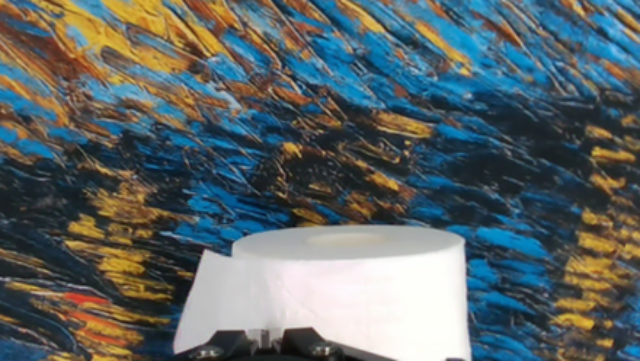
### Any roll in view? Answer yes or no.
Yes.

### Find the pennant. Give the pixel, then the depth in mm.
This photo doesn't show any pennant.

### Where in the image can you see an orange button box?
I don't see any orange button box in this image.

